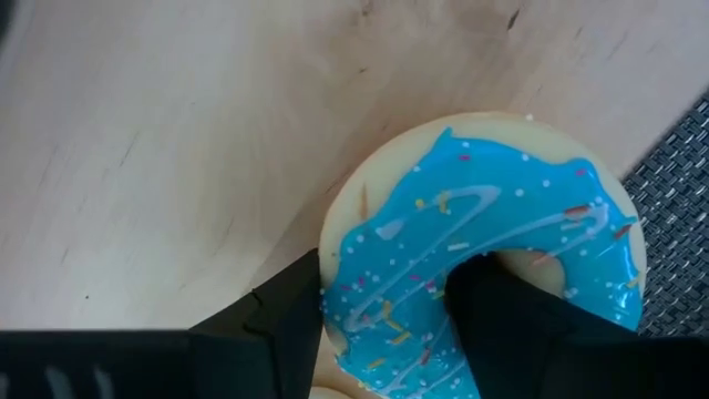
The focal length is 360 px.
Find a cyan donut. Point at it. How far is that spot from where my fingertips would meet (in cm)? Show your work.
Where the fingertips would meet: pixel (390, 266), depth ≈ 11.0 cm
Cyan donut: pixel (382, 278), depth ≈ 8.0 cm
Forward = object depth - fingertip depth = 8.0 - 11.0 = -3.0 cm
Right of the fingertips ≈ -0.4 cm
Down from the fingertips ≈ -0.2 cm
Straight-line distance = √(forward² + right² + down²) = √((-3.0)² + (-0.4)² + (-0.2)²) = 3.0 cm
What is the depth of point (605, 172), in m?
0.075
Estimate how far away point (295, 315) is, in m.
0.072
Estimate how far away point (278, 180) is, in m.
0.103
